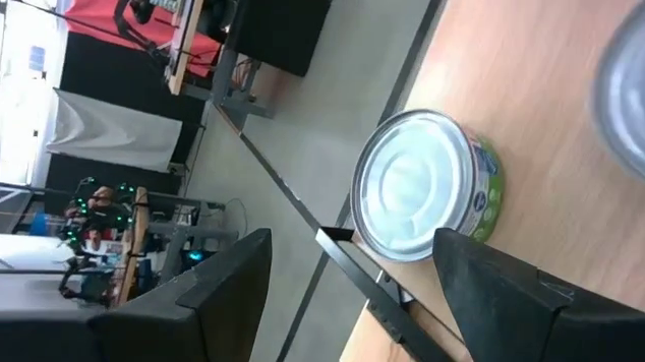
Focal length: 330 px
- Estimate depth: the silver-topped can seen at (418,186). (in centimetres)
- The camera is 17.1 centimetres from the silver-topped can seen at (418,186).
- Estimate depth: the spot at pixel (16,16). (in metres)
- It's roughly 3.345 metres from the lens.
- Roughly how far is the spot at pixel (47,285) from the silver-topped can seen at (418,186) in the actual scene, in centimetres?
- Straight line: 417.5 centimetres.
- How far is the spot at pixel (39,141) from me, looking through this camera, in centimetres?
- Roughly 382.6 centimetres.
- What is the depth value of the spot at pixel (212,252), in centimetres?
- Estimated at 286.2 centimetres.
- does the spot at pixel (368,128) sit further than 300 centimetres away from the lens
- no
